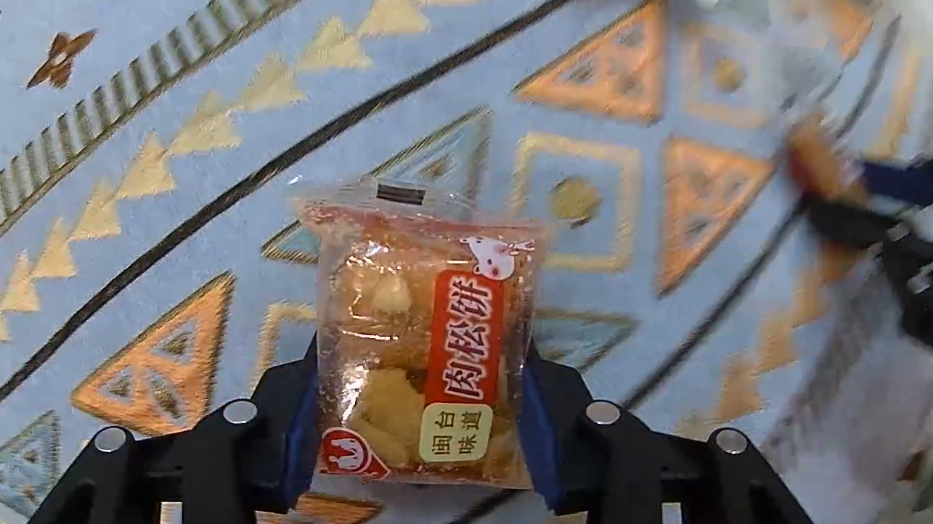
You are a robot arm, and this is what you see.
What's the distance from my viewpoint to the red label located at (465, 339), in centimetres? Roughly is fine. 10 cm.
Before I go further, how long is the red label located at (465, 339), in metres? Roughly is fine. 0.03 m.
